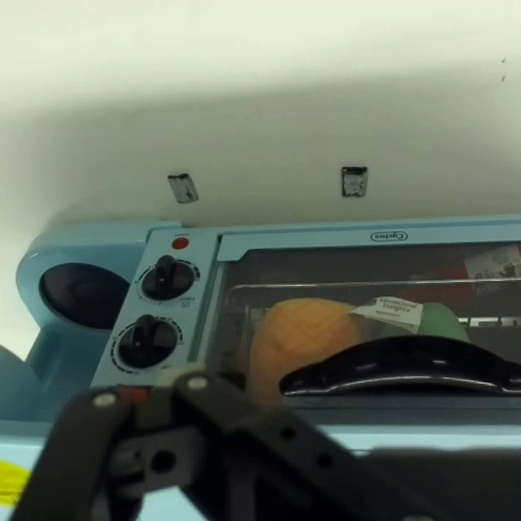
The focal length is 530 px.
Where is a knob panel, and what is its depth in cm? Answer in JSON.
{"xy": [155, 311], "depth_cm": 35.0}
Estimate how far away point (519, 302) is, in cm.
33.4
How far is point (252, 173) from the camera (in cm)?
40.9
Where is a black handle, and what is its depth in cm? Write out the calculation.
Position in the image: (404, 365)
Edge pixels: (411, 335), (411, 386)
Size in pixels = 386 - 335 = 51 px
True size ≈ 2.5 cm
Distance from the camera = focal length · true size / size in pixels = 530 · 2.5 / 51 = 26.0 cm
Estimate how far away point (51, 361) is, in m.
0.474
